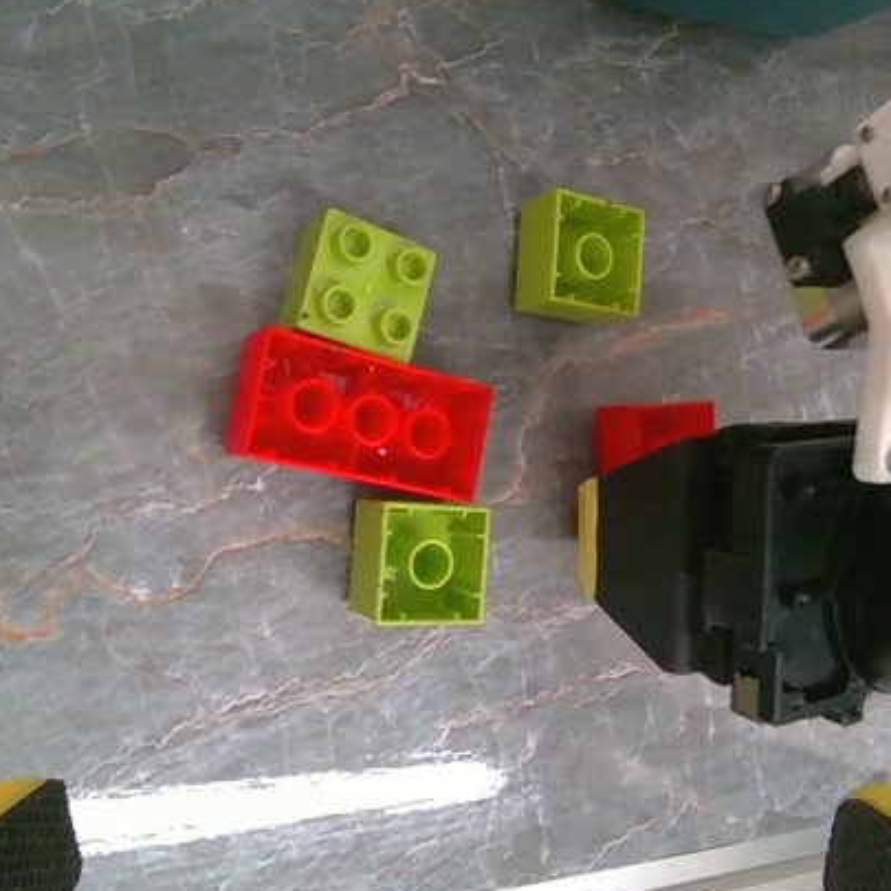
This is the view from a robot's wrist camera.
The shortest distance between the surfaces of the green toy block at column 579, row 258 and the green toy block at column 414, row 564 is 2 in.
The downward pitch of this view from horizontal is 62 deg.
